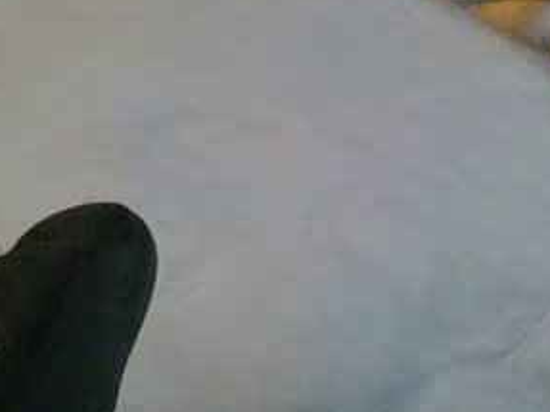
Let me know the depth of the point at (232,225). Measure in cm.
Roughly 40.6 cm.

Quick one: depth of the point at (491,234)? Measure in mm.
It's roughly 407 mm from the lens.

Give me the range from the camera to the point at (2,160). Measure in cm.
Looks like 43.8 cm.

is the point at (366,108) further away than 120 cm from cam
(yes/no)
no

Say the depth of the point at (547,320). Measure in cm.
It's roughly 37.9 cm from the lens.

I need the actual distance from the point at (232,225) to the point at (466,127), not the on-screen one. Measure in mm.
About 166 mm, straight-line.

